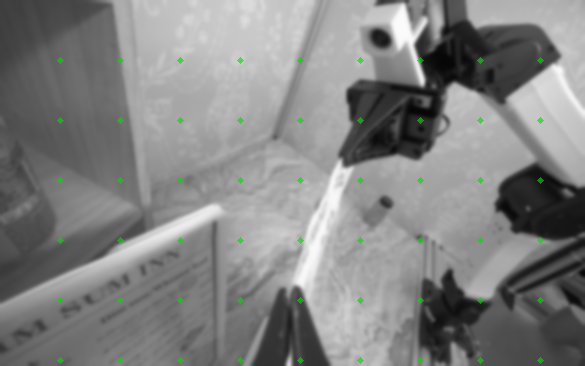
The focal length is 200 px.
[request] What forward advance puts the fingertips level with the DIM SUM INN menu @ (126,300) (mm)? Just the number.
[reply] 39
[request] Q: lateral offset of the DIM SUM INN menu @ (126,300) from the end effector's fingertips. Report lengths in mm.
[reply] 127 left
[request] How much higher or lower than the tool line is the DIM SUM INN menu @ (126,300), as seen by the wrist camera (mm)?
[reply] 61 down
